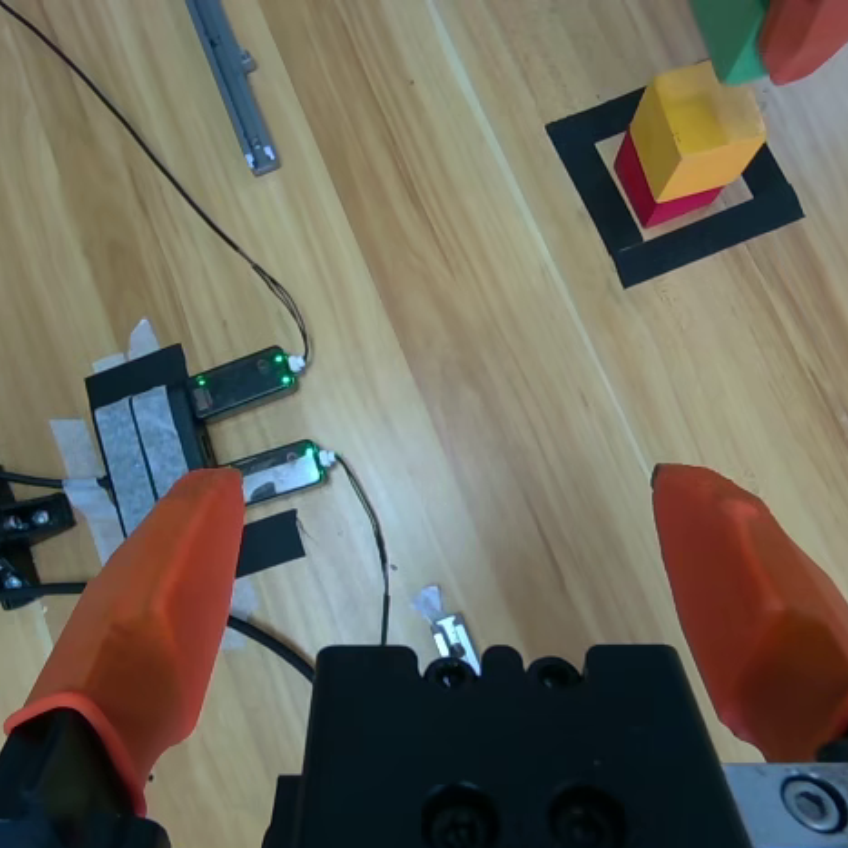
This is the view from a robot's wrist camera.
Would turning the camera left reduce the error in centring the yellow cube seen at 698,128?

No

If the camera were level and pointing due north, would the square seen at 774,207 be toward the west or east?

East

